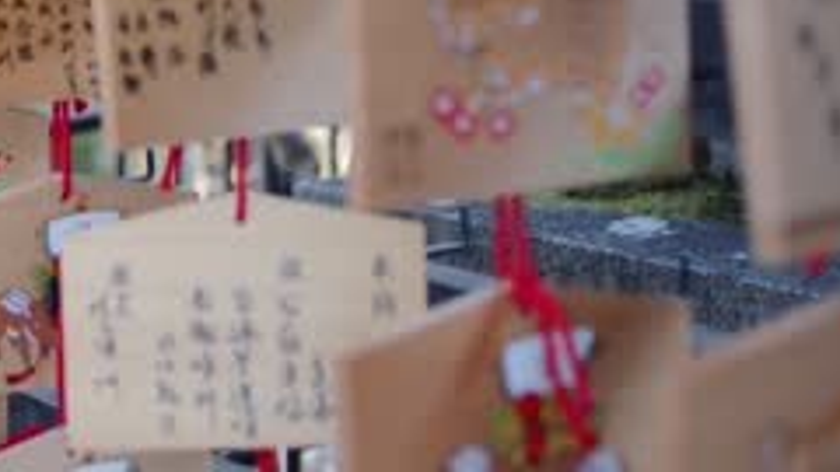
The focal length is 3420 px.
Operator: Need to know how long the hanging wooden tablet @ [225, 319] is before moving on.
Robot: I'd say 0.14 m.
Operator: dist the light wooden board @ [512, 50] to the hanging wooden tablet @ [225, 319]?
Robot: About 0.18 m apart.
